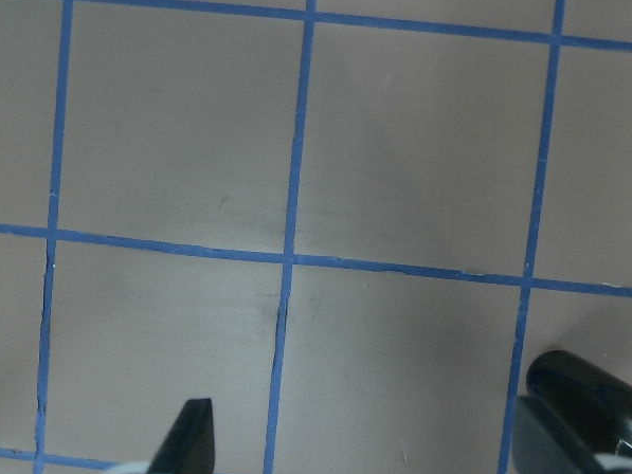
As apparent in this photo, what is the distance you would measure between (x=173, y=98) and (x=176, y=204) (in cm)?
10.5

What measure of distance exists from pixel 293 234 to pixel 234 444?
228mm

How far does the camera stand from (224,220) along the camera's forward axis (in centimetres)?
49.3

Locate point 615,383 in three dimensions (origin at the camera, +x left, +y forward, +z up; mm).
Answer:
(-248, 402, -122)

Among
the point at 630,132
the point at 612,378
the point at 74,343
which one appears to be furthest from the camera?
the point at 74,343

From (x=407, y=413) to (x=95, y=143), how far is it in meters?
0.42

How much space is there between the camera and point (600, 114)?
1.550 feet

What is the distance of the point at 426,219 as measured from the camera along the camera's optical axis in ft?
1.60

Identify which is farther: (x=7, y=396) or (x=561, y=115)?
(x=7, y=396)

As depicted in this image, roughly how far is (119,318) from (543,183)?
448mm

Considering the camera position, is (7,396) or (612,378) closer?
(612,378)

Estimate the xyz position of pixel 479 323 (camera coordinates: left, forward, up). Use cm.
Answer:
(-16.4, 49.3, -8.7)

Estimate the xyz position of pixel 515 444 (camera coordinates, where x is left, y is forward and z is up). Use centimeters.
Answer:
(-5.9, 14.5, -6.2)

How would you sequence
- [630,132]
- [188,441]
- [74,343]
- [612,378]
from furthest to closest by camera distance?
[74,343] > [630,132] > [612,378] > [188,441]

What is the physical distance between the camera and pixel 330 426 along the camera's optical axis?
19.96 inches

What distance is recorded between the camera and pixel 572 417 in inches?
16.34

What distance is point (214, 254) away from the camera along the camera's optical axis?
0.50 metres

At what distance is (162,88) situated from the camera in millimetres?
485

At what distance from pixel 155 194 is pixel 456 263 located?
31.1 centimetres

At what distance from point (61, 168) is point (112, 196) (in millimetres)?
58

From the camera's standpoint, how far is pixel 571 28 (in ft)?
1.53

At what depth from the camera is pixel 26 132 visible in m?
0.49
